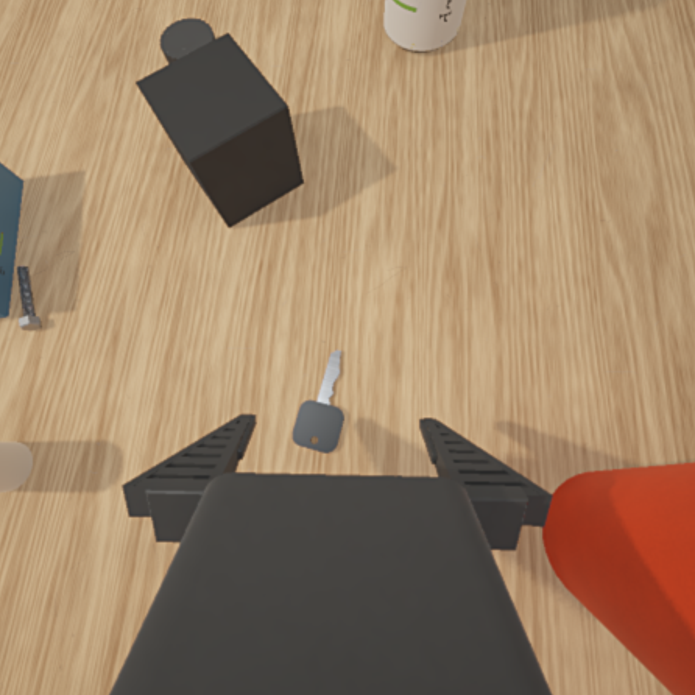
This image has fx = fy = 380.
Prompt: Seen from the camera, which is farther off, the cup at pixel (681,583) or the box at pixel (226,127)?
Response: The box.

Prompt: Which is closer to the camera if you compare the key at pixel (321,415) and the cap at pixel (184,38)?
Response: The key.

Prompt: What is the depth value of the bolt at pixel (27,301)? Round it.
Response: ~21 centimeters.

Prompt: Measure the key at pixel (321,415) to the cup at pixel (681,583), straight line. Round it.
Response: ~14 centimeters.

Prompt: how far away is the spot at pixel (103,52) from the camera in this shot
Round it.
Response: ~27 centimeters.

Prompt: what is distance of the spot at pixel (483,318) to the camera
Round it.
Response: ~21 centimeters.

Prompt: please estimate depth for the spot at pixel (658,30)
Round it.
Response: ~26 centimeters.

